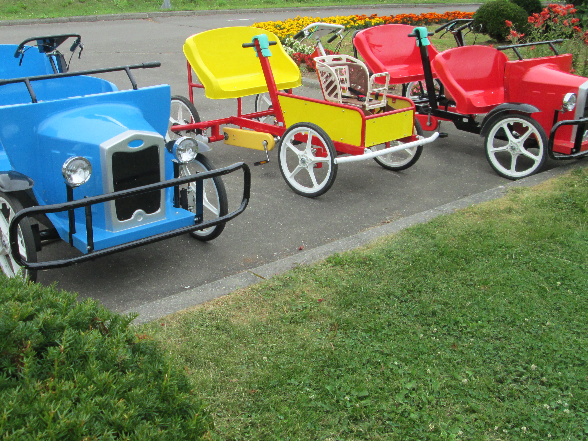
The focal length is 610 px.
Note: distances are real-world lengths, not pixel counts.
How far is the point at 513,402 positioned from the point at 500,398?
0.06m

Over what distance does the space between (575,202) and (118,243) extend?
4.10 metres

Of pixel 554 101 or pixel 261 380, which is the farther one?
pixel 554 101

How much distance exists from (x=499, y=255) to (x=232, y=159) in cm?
351

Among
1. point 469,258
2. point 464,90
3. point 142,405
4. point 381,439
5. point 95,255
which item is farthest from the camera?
point 464,90

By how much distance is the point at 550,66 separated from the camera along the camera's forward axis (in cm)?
706

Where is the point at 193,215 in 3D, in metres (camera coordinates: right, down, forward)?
(-0.73, -0.03, 4.37)

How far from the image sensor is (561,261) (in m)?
4.53

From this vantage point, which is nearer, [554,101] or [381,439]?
[381,439]

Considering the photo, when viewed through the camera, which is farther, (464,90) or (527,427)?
(464,90)

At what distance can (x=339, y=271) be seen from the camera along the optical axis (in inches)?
169

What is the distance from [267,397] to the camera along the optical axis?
9.77ft

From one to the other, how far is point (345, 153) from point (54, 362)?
496 centimetres

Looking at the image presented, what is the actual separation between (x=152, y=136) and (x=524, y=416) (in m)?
2.74

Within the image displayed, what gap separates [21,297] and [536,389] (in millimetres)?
2463

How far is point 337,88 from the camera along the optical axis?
6.94m

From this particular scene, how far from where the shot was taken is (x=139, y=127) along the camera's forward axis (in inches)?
166

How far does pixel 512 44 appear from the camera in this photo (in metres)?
8.65

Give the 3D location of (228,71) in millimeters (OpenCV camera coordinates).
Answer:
(-766, -1755, 7071)

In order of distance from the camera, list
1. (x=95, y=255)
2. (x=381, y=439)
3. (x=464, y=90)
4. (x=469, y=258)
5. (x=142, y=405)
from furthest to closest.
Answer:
1. (x=464, y=90)
2. (x=469, y=258)
3. (x=95, y=255)
4. (x=381, y=439)
5. (x=142, y=405)

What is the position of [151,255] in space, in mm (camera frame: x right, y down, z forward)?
(-1123, 274, 4734)

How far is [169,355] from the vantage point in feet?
10.5

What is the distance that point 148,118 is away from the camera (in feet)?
14.7
